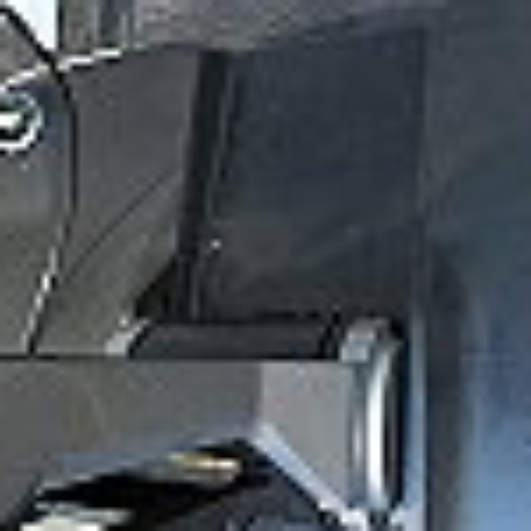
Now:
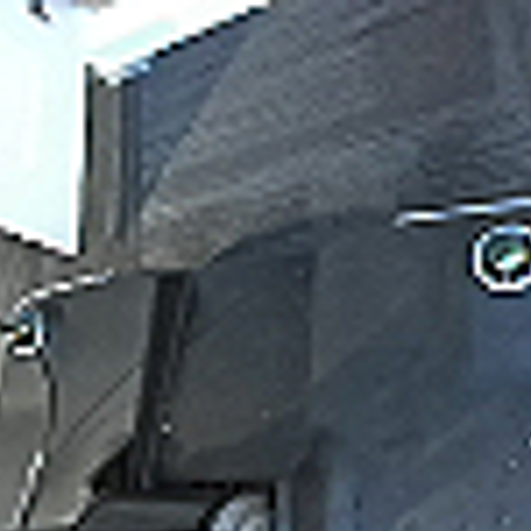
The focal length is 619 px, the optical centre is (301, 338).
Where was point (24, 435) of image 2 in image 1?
[19, 254]
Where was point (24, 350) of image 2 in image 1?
[14, 145]
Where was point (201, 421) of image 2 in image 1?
[263, 238]
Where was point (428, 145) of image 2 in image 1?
out of view
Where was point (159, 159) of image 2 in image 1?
out of view
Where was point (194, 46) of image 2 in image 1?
out of view
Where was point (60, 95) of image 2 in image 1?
out of view
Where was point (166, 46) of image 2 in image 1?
out of view
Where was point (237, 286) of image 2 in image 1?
[305, 71]
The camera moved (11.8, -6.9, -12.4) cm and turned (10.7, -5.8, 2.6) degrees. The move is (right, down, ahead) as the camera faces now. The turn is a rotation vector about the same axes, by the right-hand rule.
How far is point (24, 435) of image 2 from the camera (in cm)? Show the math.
In image 1: (19, 254)
Lens distortion: small
With the camera's turn undone = (19, 254) rotated by (-10.7, 5.8, -2.6) degrees = (92, 382)
Shift in x = 92 − 24 = 68 px
Pixels from centre = 92 − 301 = -209 px
Depth = (focal length × move right − pixels from centre × move ahead) / shift = (619 × 11.8 − (-209) × (-12.4)) / 68 = (7304.2 − 2591.6) / 68 = 4712.6 / 68 = 69.3 cm
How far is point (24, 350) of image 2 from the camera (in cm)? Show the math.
In image 1: (14, 145)
Lens distortion: small
With the camera's turn undone = (14, 145) rotated by (-10.7, 5.8, -2.6) degrees = (91, 282)
Shift in y = 282 − 350 = -68 px
Pixels from centre = 282 − 338 = -56 px
Depth = (focal length × move down − pixels from centre × move ahead) / shift = (619 × (-6.9) − (-56) × (-12.4)) / (-68) = (-4271.1 − 694.4) / (-68) = -4965.5 / (-68) = 73.0 cm
